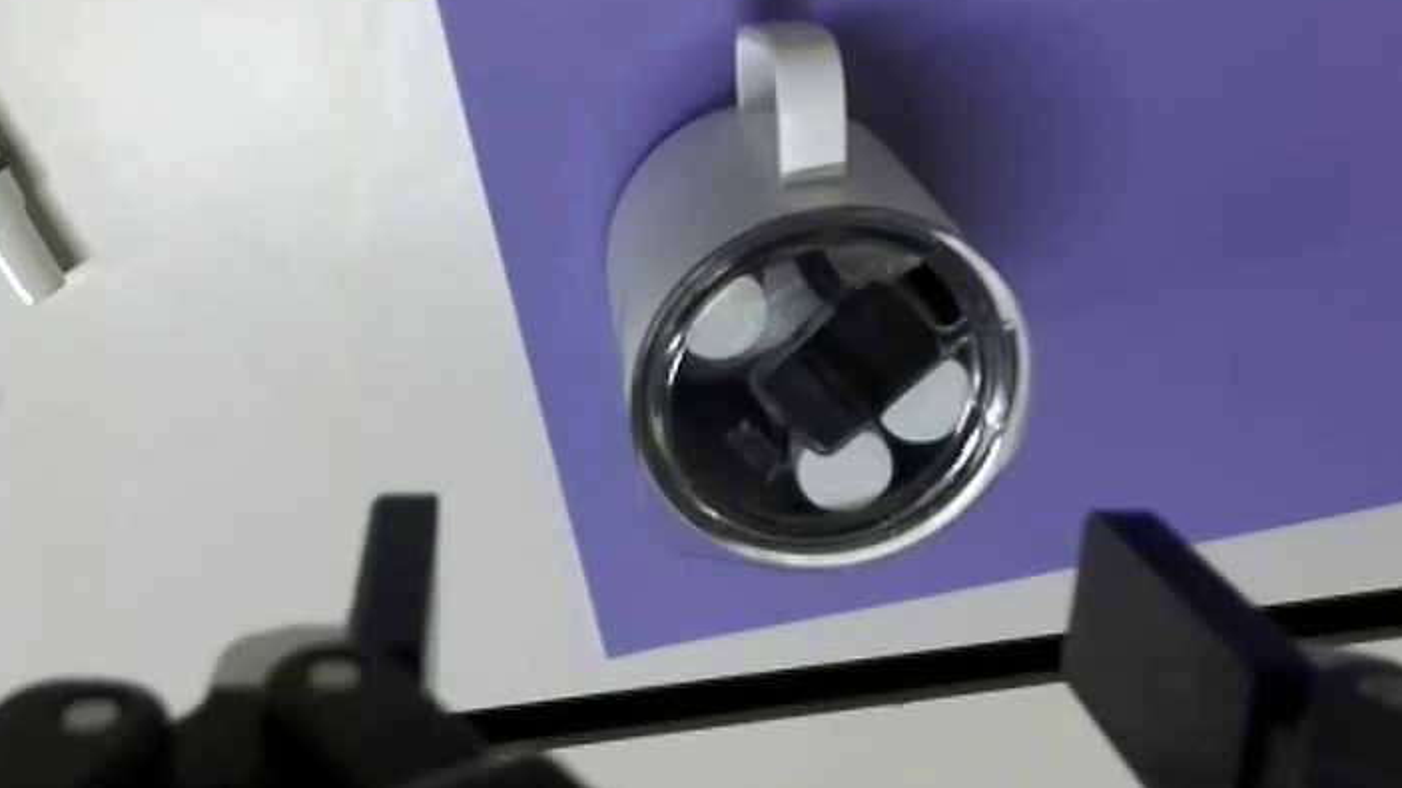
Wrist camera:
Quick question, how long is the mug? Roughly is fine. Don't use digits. One hundred twenty millimetres
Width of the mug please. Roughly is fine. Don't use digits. Seventy-eight millimetres
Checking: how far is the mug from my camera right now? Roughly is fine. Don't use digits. Three hundred twelve millimetres
